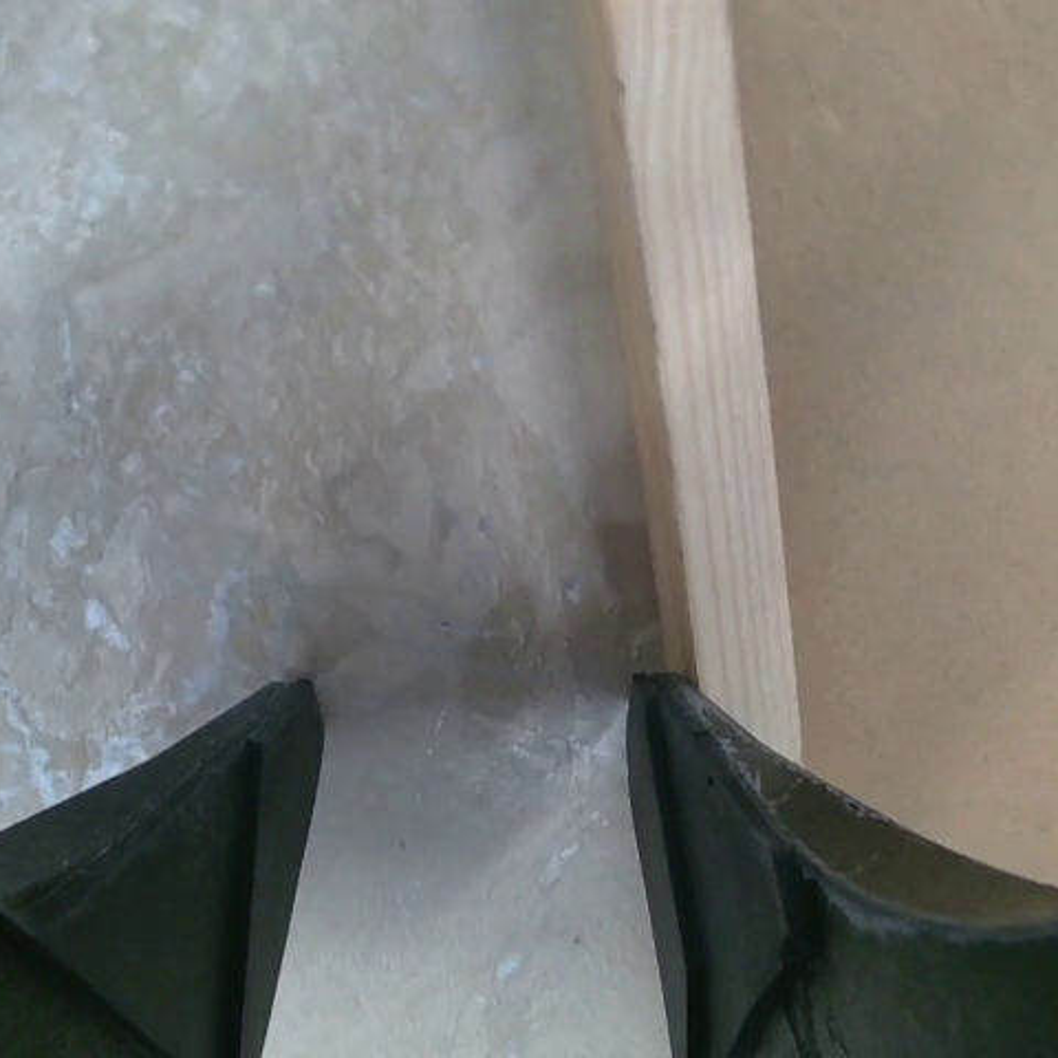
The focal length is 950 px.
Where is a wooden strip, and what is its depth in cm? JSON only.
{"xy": [664, 89], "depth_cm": 12.9}
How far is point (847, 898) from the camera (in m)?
0.064
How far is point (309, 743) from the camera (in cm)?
13.9
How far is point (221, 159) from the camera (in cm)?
12.7
